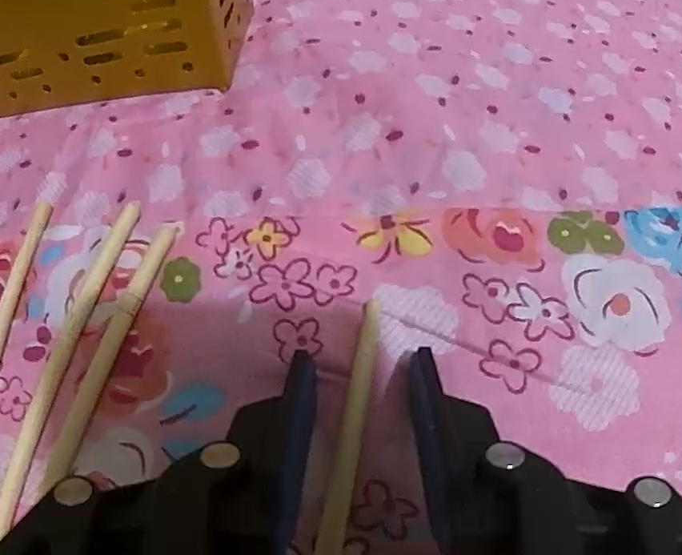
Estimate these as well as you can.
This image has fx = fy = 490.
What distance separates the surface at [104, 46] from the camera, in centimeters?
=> 17 cm
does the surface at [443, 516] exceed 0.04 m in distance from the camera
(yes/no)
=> yes
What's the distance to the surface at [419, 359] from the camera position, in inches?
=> 5 in
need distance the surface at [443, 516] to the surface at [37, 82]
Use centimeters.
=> 23 cm
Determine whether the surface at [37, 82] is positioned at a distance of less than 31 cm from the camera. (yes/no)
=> yes
